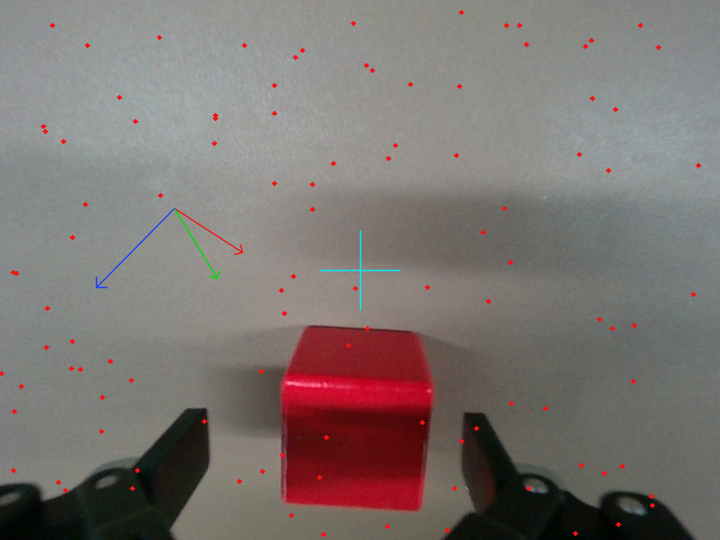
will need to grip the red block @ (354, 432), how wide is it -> It's about 0.049 meters across.
